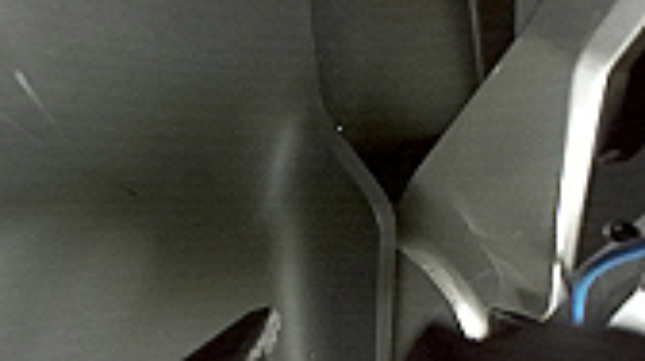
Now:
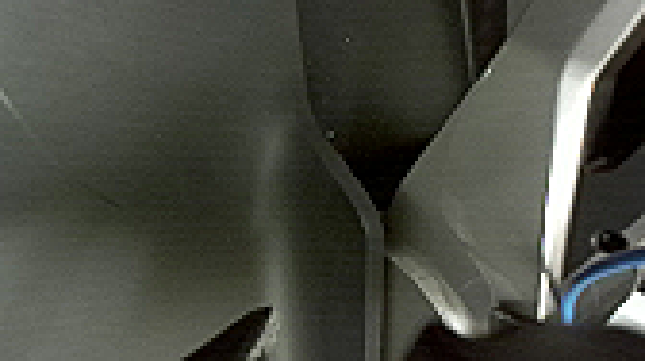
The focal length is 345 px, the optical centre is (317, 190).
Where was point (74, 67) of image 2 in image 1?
[93, 59]
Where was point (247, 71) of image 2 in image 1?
[260, 66]
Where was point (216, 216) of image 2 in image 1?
[228, 209]
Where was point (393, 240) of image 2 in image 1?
[405, 231]
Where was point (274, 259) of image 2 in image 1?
[284, 253]
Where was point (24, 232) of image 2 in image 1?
[42, 220]
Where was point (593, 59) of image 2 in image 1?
[607, 53]
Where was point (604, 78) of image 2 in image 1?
[616, 74]
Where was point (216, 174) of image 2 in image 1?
[229, 168]
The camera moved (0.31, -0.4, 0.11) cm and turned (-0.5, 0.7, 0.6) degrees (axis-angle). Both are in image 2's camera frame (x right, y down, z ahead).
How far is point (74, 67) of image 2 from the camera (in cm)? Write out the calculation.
In image 1: (93, 59)
Lens distortion: small
Without the rotation = (93, 59) rotated by (0.5, -0.7, -0.6) degrees = (85, 57)
Parallax in x = 85 - 74 = 11 px
Pixels from centre = 85 - 317 = -232 px
Depth = (focal length · move right - pixels from centre · move ahead) / parallax = (345 · 0.31 - (-232) · 0.11) / 11 = (106.95 - (-25.52)) / 11 = 132.47 / 11 = 12.0 cm
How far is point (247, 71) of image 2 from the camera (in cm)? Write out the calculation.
In image 1: (260, 66)
Lens distortion: small
Without the rotation = (260, 66) rotated by (0.5, -0.7, -0.6) degrees = (254, 63)
Parallax in y = 63 - 71 = -8 px, too small to triangulate
Depth ≈ 15.4 cm
